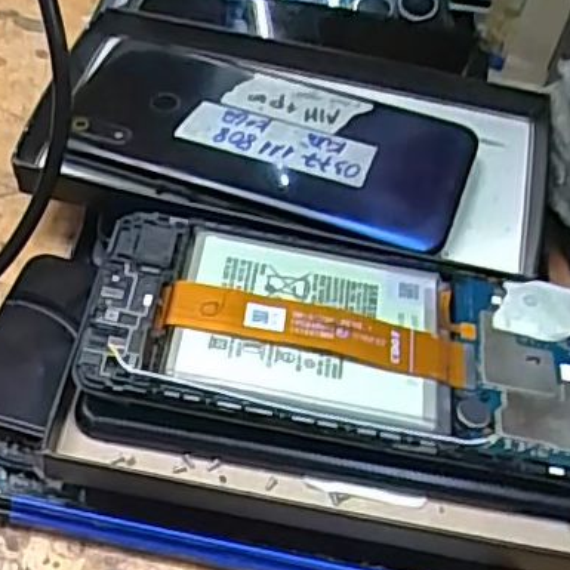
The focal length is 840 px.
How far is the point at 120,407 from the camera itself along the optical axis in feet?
0.800

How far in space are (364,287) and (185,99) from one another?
0.116m

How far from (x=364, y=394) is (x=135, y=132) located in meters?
0.143

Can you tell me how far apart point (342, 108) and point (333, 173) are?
36 millimetres

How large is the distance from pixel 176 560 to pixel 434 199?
0.154 metres

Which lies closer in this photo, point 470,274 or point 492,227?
point 470,274

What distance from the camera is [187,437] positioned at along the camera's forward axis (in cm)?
24.6

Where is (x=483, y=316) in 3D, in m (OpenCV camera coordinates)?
(0.063, 0.010, 0.275)

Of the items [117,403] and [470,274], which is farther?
[470,274]

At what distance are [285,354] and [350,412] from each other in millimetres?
26

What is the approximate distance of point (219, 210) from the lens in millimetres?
304

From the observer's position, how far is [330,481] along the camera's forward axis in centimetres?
24.9

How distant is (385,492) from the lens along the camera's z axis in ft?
0.819

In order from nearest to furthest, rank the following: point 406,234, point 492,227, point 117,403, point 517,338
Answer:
point 117,403 < point 517,338 < point 406,234 < point 492,227

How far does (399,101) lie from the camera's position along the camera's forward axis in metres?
0.354

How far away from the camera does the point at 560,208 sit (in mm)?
336

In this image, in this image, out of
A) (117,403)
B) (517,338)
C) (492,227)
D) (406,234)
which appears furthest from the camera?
(492,227)

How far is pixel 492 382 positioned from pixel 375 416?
1.58 inches

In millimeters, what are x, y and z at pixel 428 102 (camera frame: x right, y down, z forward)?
(57, -73, 356)

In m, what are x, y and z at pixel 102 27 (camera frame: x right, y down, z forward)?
(-0.078, -0.109, 0.365)

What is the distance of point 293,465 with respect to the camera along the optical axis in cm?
24.8

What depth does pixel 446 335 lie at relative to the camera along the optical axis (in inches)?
10.58

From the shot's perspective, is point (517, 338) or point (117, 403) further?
point (517, 338)
